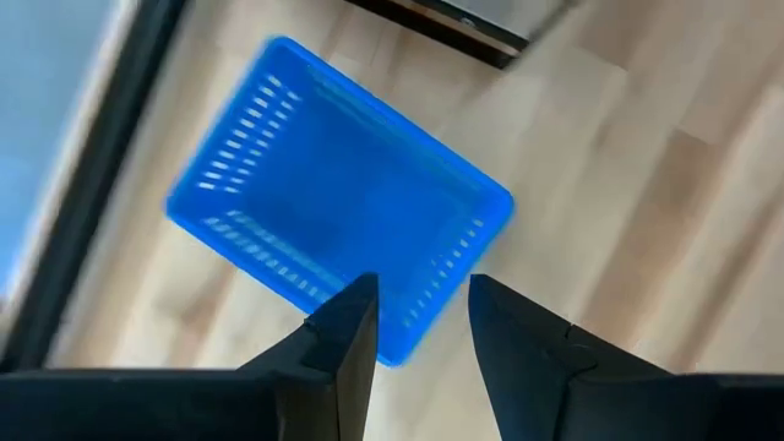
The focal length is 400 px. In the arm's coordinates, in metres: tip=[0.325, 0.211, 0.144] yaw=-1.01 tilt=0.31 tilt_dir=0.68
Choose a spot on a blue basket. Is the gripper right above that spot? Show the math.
Blue basket: at (322, 194)
Where the gripper would land: (420, 242)
Gap right in the image: about -0.065 m
Gap up in the image: about 0.034 m
Image right, in the arm's axes = (cos(yaw), sin(yaw)) = (cos(-1.01), sin(-1.01)) = (0.532, -0.847)
Image up, in the arm's axes = (-sin(yaw), cos(yaw)) = (0.847, 0.532)
Move = gap right * image right + gap up * image up = -0.065 * (0.532, -0.847) + 0.034 * (0.847, 0.532) = (-0.006, 0.073) m
Goal = tip + move = (0.325, 0.211) + (-0.006, 0.073) = (0.319, 0.284) m
Distance to move = sqrt((-0.006)^2 + 0.073^2) = 0.073 m
Lined up (within 0.02 m)? 0.073 >= 0.02, so no
